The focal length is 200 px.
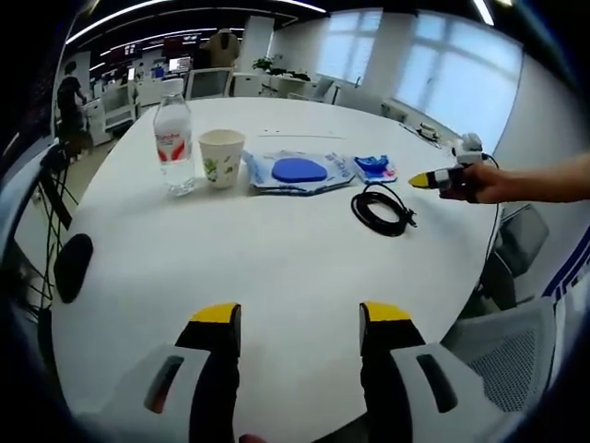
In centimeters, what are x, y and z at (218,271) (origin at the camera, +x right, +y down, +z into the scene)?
(-8.9, 5.6, 19.2)

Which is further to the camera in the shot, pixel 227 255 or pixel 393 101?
pixel 393 101

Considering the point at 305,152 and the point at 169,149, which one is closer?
the point at 169,149

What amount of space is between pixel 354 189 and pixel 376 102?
1647mm

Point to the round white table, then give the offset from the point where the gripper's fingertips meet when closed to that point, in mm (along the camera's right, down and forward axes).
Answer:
(277,258), offset (-25, -6, 97)

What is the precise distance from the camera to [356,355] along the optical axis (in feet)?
0.503

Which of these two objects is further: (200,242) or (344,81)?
(344,81)

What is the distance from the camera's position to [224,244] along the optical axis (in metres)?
0.220

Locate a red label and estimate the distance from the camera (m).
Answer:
(173, 137), 0.195 m

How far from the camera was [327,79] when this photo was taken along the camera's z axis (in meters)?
2.176

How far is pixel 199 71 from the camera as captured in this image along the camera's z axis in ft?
3.288

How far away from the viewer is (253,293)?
7.29 inches

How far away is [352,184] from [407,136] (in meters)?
0.964

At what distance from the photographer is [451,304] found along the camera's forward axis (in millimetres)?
210

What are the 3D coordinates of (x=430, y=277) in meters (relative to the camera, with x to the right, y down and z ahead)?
(0.198, 0.088, 0.242)

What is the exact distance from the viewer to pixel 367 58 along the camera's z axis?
2364 millimetres

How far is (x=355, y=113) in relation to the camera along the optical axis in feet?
3.396

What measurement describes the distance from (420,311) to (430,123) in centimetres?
273.7

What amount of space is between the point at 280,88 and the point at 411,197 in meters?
3.553

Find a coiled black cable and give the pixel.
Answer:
(382,210)
